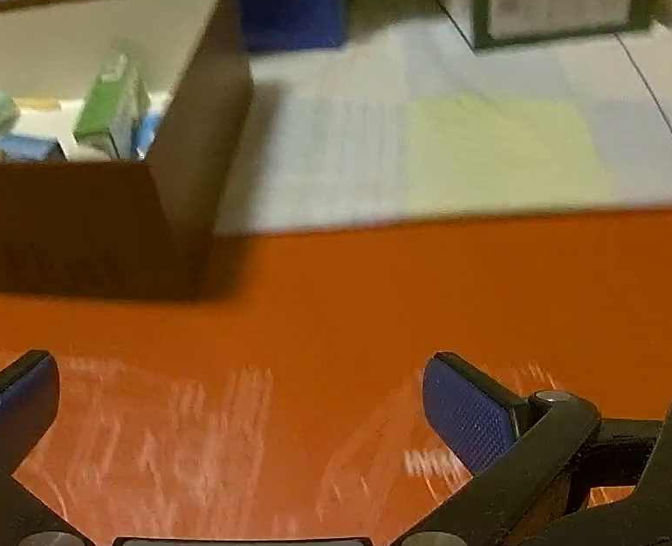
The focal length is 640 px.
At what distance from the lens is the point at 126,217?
347mm

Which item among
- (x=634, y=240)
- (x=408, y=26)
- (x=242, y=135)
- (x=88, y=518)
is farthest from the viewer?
(x=408, y=26)

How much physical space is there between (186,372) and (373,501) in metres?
0.133

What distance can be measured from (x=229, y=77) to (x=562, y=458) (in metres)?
0.443

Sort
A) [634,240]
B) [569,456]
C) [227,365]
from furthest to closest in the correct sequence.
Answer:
[634,240] → [227,365] → [569,456]

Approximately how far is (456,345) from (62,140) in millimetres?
386

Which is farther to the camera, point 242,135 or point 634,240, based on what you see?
point 242,135

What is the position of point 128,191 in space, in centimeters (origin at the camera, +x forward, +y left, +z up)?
(33.1, 11.0, 4.3)

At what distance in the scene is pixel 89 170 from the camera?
12.57 inches

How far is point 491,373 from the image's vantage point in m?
0.350

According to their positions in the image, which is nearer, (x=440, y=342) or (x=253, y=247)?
(x=440, y=342)

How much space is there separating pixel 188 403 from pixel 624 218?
30.8 cm

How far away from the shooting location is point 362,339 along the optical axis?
375 millimetres

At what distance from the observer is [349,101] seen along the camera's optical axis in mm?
536

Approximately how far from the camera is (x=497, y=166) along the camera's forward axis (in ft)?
1.519

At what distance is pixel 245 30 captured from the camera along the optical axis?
0.586 metres

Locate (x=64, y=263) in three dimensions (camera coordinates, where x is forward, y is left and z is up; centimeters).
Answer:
(38.1, 16.9, 0.3)

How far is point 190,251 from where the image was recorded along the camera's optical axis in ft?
1.295

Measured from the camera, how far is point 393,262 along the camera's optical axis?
1.361ft

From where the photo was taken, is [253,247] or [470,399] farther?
[253,247]

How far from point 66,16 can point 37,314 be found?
0.277 meters

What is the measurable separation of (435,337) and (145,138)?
0.926 feet

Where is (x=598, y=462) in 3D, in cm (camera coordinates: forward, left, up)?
(9.0, -4.0, -2.9)
